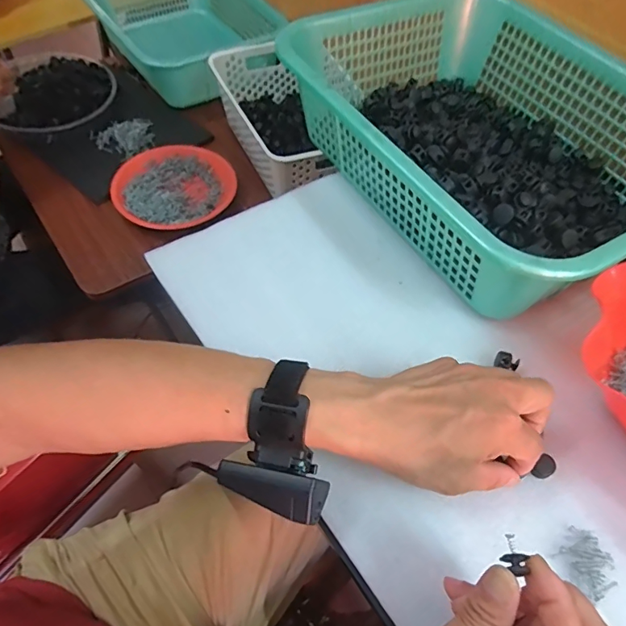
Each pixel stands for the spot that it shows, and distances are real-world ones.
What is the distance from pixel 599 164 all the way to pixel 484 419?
38.8 cm

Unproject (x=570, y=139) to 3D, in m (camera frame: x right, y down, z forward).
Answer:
(0.290, -0.190, 0.535)

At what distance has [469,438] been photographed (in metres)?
0.26

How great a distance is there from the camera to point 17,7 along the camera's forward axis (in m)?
1.14

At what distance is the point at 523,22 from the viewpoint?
56.4 centimetres

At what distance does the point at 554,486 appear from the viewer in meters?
0.32

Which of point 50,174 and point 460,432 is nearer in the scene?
point 460,432

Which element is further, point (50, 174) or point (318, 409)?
point (50, 174)

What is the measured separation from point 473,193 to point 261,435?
0.931 feet

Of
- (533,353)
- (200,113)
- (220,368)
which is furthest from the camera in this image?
(200,113)

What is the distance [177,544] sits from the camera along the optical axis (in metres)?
0.41

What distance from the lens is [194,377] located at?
0.29 meters

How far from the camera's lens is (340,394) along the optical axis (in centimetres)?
28.3

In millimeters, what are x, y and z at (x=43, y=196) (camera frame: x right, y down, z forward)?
(-399, -165, 743)

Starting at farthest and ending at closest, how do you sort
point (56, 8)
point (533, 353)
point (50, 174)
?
point (56, 8)
point (50, 174)
point (533, 353)

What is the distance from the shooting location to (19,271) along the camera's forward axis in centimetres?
85.1

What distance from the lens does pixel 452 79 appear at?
2.069 feet

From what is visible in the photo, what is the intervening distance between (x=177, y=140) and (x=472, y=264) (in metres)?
0.71

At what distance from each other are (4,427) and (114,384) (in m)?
0.07

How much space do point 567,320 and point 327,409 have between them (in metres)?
0.26

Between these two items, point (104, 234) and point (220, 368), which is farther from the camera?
point (104, 234)

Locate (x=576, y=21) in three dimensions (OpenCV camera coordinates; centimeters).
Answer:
(28.9, -31.1, 53.7)

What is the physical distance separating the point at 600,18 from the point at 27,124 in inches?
33.26
